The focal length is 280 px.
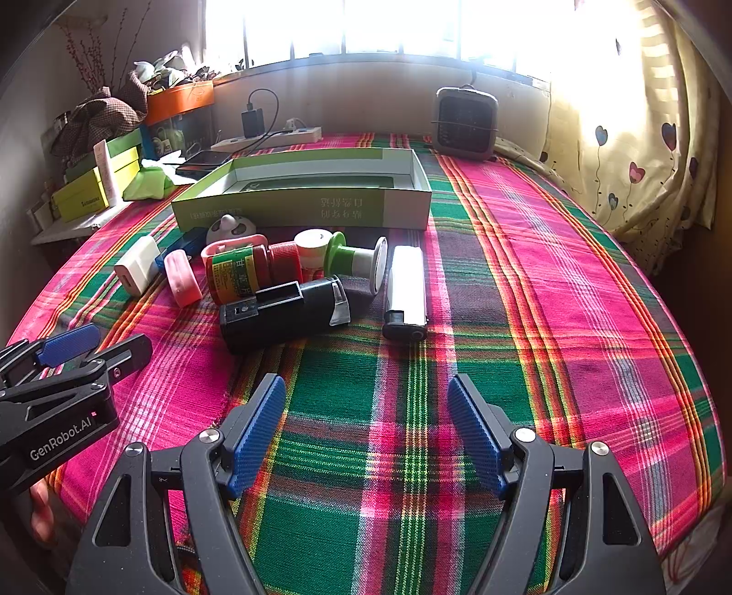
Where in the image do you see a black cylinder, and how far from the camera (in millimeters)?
(283,314), 131 millimeters

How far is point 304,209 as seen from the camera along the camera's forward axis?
8.51 inches

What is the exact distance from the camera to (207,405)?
0.371ft

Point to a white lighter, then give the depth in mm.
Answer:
(406,293), 153 mm

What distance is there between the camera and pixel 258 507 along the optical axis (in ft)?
0.27

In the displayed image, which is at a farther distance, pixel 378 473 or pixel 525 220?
pixel 525 220

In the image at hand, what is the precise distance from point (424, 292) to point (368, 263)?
0.04 m

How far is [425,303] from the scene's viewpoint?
0.491 ft

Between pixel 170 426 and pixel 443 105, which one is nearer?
pixel 170 426

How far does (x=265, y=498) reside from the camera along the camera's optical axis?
8.5 cm

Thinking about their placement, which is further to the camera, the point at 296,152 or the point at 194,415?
the point at 296,152

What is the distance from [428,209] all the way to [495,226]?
0.252 ft

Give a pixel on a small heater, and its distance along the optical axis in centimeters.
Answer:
(465,121), 38.5 centimeters

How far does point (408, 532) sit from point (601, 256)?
29.8cm

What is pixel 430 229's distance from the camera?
0.738ft

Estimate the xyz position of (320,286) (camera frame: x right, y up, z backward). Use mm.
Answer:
(-22, 10, -140)

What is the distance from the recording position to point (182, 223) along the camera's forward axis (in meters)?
0.23

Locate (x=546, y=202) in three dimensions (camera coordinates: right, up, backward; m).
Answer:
(0.249, 0.144, -0.306)

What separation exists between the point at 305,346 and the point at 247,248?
0.07 meters

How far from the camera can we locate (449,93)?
363 millimetres
